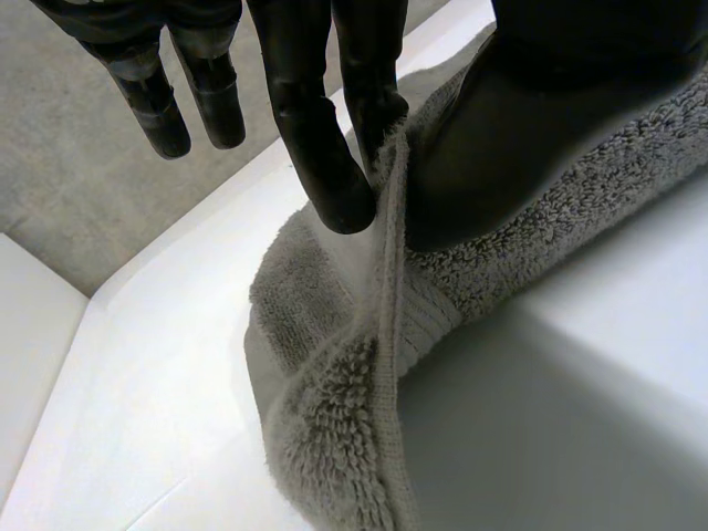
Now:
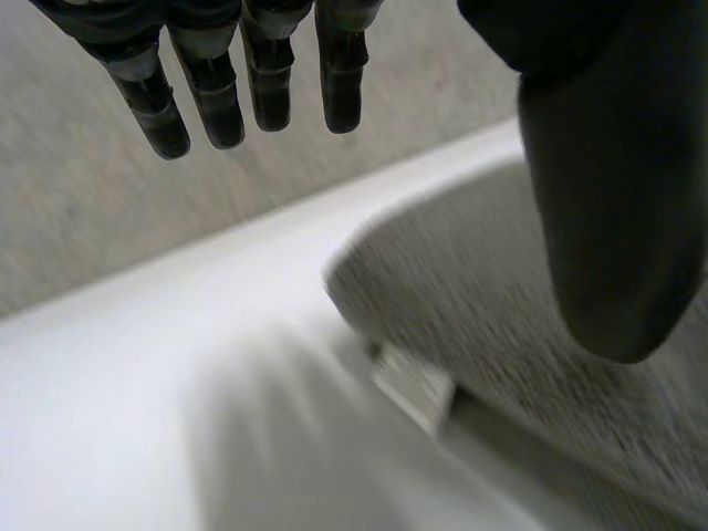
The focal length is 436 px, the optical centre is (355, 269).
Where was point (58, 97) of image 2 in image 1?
out of view
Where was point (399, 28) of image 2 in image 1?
out of view
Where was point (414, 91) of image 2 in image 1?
out of view
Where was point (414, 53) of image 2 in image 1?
out of view
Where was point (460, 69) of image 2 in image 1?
out of view
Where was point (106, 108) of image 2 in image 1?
out of view
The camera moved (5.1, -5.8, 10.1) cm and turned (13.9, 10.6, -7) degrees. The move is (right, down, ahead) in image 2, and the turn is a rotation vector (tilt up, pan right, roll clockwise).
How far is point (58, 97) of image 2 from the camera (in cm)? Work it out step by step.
Same point in image 1: out of view, so can't triangulate
Estimated depth ≈ 50.8 cm
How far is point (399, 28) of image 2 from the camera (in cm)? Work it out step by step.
Same point in image 1: out of view, so can't triangulate
Estimated depth ≈ 70.2 cm
